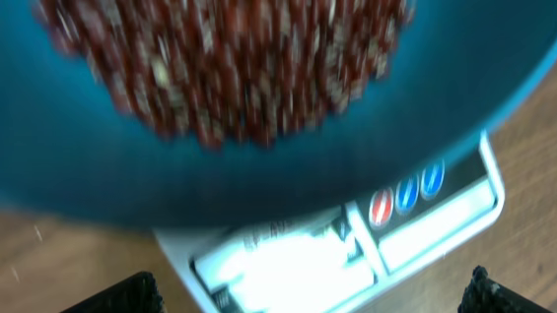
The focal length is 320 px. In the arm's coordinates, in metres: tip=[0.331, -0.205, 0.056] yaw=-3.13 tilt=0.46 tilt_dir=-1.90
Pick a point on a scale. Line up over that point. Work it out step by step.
Scale: at (279, 276)
Going straight down, the gripper lands at: (296, 250)
Error right in the picture ~ -0.007 m
Error up in the picture ~ -0.012 m
Picture right, in the arm's axes = (cos(yaw), sin(yaw)) = (cos(-3.13), sin(-3.13)) = (-1.000, -0.012)
Picture up, in the arm's axes = (-sin(yaw), cos(yaw)) = (0.012, -1.000)
Move = error right * picture right + error up * picture up = -0.007 * (-1.000, -0.012) + (-0.012) * (0.012, -1.000) = (0.007, 0.012) m
Goal = tip + move = (0.331, -0.205) + (0.007, 0.012) = (0.338, -0.193) m
Length of the move = sqrt(0.007**2 + 0.012**2) = 0.014 m
Lined up already (within 0.02 m)? 0.014 < 0.02, so yes
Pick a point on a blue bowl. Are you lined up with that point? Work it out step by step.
Blue bowl: at (89, 167)
Going straight down, the gripper lands at: (296, 250)
Error right in the picture ~ -0.053 m
Error up in the picture ~ 0.037 m
Picture right, in the arm's axes = (cos(yaw), sin(yaw)) = (cos(-3.13), sin(-3.13)) = (-1.000, -0.012)
Picture up, in the arm's axes = (-sin(yaw), cos(yaw)) = (0.012, -1.000)
Move = error right * picture right + error up * picture up = -0.053 * (-1.000, -0.012) + 0.037 * (0.012, -1.000) = (0.053, -0.036) m
Goal = tip + move = (0.331, -0.205) + (0.053, -0.036) = (0.384, -0.241) m
Length of the move = sqrt(0.053**2 + (-0.036)**2) = 0.064 m
Lined up (within 0.02 m)? 0.064 >= 0.02, so no
